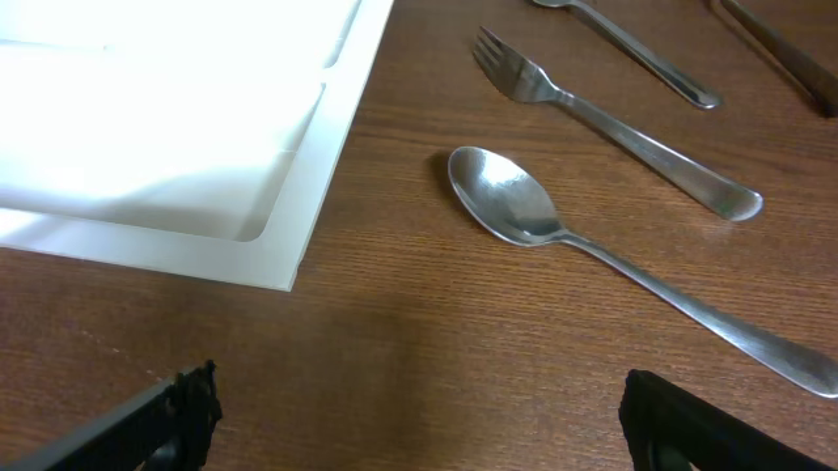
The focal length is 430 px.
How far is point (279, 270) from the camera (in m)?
0.168
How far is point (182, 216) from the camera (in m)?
0.228
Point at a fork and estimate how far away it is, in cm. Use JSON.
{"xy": [516, 76], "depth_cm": 26.9}
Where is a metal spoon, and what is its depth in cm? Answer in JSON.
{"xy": [699, 96], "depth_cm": 26.5}
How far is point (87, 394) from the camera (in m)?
0.183
